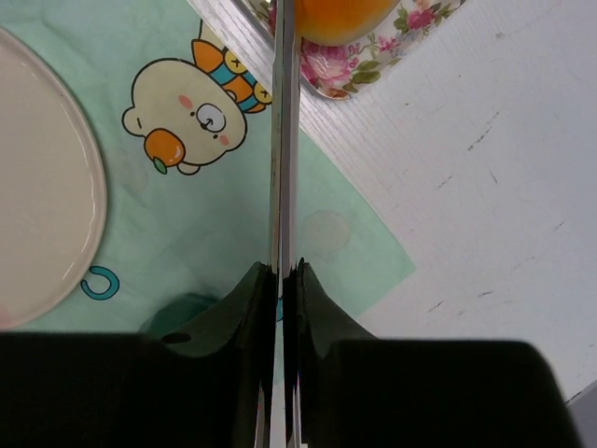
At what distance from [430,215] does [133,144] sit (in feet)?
0.701

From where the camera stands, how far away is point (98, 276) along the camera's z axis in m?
0.256

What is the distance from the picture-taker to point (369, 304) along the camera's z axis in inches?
11.50

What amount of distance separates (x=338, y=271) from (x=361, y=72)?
14.0 cm

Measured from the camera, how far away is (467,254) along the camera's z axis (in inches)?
11.43

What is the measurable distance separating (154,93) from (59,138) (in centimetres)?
6.4

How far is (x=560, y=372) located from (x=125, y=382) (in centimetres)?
42.8

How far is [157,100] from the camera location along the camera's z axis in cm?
22.6

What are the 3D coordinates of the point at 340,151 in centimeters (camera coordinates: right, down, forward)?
(2.8, -5.3, 25.1)

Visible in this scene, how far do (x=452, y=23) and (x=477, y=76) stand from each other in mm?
38

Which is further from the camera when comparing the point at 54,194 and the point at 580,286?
the point at 580,286

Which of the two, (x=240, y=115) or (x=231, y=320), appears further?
(x=240, y=115)

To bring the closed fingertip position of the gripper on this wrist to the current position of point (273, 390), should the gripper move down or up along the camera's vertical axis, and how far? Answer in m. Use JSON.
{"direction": "down", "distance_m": 0.118}

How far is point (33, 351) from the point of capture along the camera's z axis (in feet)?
0.109

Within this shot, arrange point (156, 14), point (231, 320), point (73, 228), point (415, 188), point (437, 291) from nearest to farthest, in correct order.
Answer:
point (231, 320)
point (156, 14)
point (73, 228)
point (415, 188)
point (437, 291)

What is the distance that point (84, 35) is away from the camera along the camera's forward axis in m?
0.210

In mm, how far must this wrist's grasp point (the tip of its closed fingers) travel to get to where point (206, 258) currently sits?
128

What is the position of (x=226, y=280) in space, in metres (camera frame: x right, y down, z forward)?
(-0.053, 0.037, 0.269)

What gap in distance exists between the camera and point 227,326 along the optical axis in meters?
0.083

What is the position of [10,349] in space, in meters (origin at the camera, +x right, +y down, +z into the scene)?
(-0.026, 0.011, 0.033)

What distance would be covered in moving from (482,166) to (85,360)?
0.288m

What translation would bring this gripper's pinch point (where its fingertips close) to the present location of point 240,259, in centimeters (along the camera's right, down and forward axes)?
(-3.6, 0.5, 11.6)

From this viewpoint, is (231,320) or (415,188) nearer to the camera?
(231,320)

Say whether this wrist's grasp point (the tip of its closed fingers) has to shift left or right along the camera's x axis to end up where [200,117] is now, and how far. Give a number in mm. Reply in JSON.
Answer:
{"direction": "left", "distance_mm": 57}

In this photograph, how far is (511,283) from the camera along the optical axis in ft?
1.000

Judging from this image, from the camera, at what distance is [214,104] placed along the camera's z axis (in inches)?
9.09

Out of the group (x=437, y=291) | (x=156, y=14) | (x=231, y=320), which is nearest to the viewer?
(x=231, y=320)
